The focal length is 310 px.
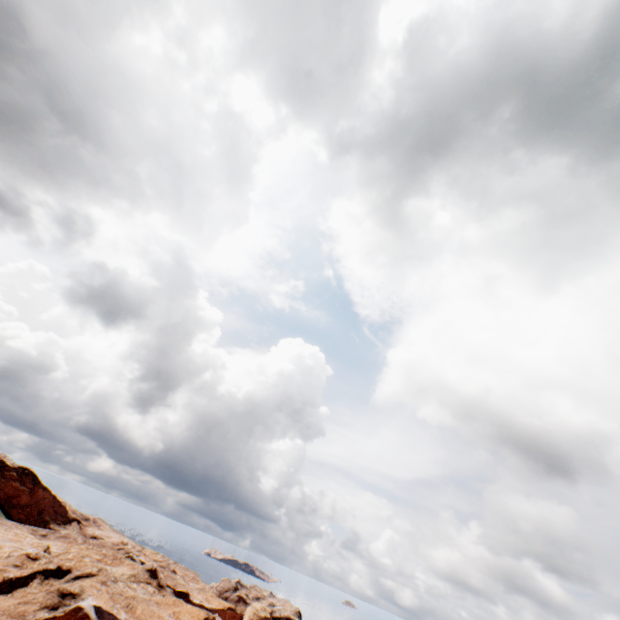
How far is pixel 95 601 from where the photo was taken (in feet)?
109

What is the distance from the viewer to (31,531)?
50938 mm

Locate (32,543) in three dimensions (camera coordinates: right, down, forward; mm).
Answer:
(-39618, 33395, 44250)

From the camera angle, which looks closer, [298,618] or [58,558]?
[58,558]

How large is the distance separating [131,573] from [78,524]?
30.2m

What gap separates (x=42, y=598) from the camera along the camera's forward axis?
31.2m

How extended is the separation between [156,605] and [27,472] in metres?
44.0

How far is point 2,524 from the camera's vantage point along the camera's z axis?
46031 mm

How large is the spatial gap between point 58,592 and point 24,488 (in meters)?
44.7

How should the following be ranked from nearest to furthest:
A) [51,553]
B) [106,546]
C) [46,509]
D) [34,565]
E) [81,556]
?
[34,565]
[81,556]
[51,553]
[106,546]
[46,509]

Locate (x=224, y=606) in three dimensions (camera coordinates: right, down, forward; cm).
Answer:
(-1815, 6286, 6562)

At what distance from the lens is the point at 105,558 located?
5566 centimetres

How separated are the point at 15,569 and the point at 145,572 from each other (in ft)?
83.5

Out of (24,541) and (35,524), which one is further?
(35,524)

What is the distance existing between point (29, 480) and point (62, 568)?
35944 mm

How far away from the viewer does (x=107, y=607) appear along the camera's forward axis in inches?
1314

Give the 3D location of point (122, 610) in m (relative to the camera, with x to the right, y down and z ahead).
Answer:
(-21.33, 34.23, 35.28)

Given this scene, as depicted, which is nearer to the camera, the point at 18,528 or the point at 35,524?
the point at 18,528

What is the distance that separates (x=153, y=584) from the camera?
53.6 meters

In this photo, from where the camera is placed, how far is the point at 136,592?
144 ft

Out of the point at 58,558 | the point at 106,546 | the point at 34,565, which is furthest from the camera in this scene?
the point at 106,546

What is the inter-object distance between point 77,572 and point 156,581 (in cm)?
2002

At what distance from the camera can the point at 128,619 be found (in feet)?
114
